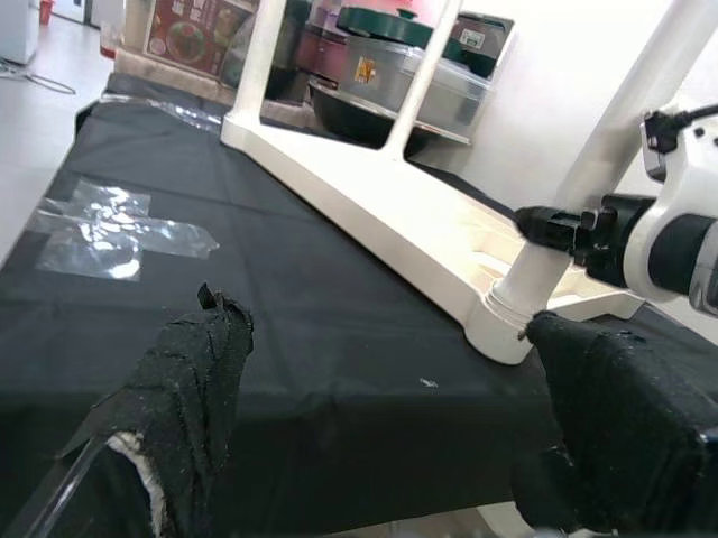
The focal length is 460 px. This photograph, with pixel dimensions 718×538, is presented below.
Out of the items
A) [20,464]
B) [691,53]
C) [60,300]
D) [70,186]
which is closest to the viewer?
[20,464]

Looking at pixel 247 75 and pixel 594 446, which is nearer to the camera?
pixel 594 446

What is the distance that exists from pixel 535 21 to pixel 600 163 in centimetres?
89.6

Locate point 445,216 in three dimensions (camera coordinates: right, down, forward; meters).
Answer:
(0.120, -0.081, 0.666)

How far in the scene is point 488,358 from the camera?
1.207 feet

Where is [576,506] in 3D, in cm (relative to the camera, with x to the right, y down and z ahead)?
(3.7, 4.1, 8.0)

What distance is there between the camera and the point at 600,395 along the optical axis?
0.263ft

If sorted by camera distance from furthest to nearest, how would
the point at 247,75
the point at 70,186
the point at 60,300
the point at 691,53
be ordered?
1. the point at 247,75
2. the point at 70,186
3. the point at 691,53
4. the point at 60,300

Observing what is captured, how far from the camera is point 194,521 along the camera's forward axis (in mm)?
71

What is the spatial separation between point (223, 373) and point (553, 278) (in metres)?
0.289

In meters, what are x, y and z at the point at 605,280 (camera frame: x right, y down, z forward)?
(0.158, 0.005, 0.297)

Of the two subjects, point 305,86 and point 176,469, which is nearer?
point 176,469

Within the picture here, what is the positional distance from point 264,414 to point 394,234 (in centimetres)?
25.8

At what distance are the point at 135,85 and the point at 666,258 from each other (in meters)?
0.835

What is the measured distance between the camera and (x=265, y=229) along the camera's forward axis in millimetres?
442

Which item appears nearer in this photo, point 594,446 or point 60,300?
point 594,446

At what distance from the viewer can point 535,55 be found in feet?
3.362

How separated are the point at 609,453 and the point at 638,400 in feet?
0.038

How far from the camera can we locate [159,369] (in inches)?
2.70

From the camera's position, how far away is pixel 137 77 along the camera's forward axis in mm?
851

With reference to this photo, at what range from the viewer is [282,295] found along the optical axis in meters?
0.342

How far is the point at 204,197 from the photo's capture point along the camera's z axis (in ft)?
1.489

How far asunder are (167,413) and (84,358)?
0.187 metres
